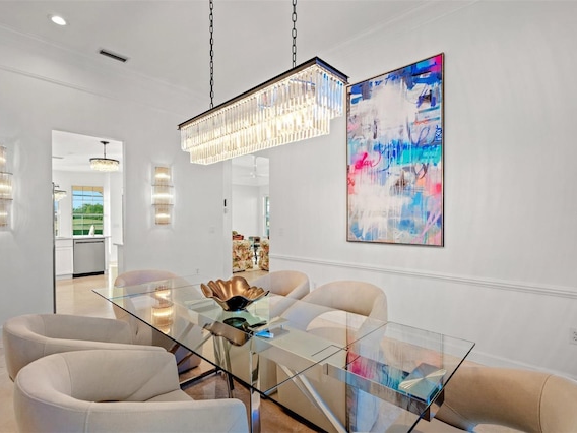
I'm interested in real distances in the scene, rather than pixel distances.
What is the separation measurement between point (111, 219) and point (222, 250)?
592 centimetres

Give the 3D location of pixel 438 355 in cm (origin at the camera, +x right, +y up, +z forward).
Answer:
(72, -66, 156)

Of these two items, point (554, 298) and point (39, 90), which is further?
point (39, 90)

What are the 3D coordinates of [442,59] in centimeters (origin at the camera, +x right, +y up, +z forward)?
(138, 141, 291)

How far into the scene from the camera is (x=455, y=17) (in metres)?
2.86

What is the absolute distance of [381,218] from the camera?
10.8 ft

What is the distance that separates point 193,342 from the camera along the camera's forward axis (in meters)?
1.77

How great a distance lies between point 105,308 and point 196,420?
4253mm

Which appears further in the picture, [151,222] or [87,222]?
[87,222]

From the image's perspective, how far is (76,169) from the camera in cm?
937

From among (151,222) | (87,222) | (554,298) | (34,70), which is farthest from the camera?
(87,222)

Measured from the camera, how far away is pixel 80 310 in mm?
4420

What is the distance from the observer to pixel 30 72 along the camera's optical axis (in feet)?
11.7

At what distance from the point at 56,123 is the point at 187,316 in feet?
10.3

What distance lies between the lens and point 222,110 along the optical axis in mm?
2351

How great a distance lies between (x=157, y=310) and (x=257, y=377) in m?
1.17

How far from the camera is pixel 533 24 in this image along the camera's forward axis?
2461 mm

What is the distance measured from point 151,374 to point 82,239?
669 centimetres

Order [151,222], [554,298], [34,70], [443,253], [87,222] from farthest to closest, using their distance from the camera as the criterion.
[87,222], [151,222], [34,70], [443,253], [554,298]

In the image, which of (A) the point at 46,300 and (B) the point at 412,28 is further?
(A) the point at 46,300

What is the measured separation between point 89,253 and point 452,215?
23.6 ft

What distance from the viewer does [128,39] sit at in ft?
11.5

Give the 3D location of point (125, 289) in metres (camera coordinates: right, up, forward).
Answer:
(-1.37, -0.61, 2.74)
